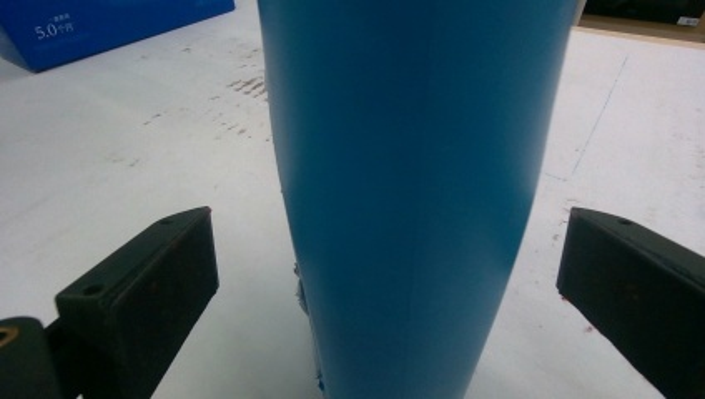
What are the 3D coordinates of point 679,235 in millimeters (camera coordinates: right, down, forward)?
(186, 20, 204)

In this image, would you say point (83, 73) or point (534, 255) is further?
point (83, 73)

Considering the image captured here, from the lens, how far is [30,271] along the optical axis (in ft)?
0.675

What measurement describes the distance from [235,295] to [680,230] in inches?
9.97

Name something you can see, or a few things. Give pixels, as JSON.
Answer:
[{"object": "bottle", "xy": [408, 183]}]

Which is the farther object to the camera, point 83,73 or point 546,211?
point 83,73

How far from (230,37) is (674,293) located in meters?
0.502

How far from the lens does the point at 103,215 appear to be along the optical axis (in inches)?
9.27

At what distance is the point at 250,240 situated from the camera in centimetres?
21.7

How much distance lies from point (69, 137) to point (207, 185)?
15.6 cm

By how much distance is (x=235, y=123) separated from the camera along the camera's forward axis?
308 millimetres

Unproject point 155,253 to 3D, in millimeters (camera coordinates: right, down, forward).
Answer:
(-38, 11, 70)

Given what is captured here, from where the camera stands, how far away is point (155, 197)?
24.6 centimetres

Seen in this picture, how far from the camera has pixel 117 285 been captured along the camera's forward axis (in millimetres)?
61

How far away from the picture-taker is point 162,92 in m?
0.356

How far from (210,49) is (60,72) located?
0.167m

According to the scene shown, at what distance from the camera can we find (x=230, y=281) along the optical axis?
19.6cm

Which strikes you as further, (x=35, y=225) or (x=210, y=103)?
(x=210, y=103)
